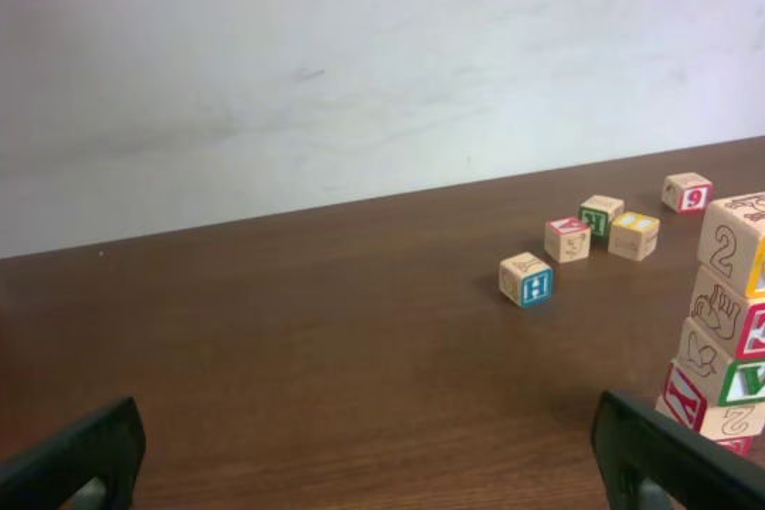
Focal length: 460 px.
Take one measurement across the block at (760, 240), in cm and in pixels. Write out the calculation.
Physical span: about 4.2 cm
Endpoints: (760, 193), (760, 296)
Span in the image = 296 - 193 = 103 px
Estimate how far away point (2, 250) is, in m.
0.651
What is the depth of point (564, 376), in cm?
31.5
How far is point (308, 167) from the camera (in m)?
0.608
